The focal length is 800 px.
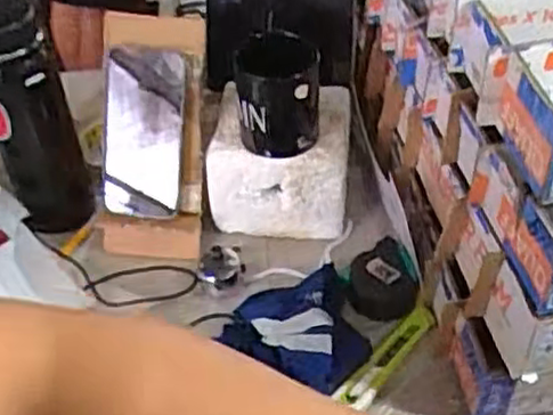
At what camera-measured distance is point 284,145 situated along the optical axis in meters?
0.844

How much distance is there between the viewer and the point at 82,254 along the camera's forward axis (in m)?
0.928

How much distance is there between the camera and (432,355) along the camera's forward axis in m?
0.776

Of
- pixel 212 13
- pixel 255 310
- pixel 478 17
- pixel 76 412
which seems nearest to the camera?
pixel 76 412

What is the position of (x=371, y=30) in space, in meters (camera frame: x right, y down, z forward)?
(0.114, -0.211, 0.940)

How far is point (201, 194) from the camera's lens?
87.2 cm

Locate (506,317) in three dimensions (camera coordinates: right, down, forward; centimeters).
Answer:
(19.5, 9.3, 65.9)

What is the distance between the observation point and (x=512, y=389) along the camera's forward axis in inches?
26.15

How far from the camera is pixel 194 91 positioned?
32.84 inches

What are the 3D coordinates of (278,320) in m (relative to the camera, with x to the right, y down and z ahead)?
(0.004, 0.110, 0.772)

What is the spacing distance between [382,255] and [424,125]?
14.2cm

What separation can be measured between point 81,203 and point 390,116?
406 millimetres

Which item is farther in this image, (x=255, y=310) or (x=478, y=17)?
(x=255, y=310)

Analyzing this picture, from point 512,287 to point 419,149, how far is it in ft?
0.725

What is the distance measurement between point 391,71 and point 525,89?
344 millimetres

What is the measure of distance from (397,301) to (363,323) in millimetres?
41

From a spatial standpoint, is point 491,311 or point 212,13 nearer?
point 491,311

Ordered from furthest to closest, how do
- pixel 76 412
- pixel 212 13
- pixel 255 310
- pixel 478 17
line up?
1. pixel 212 13
2. pixel 255 310
3. pixel 478 17
4. pixel 76 412

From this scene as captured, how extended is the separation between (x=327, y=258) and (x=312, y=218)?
0.049 m

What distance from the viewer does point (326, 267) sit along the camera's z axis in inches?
32.64

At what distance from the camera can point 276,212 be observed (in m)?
0.894

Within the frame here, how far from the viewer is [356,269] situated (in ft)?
2.691
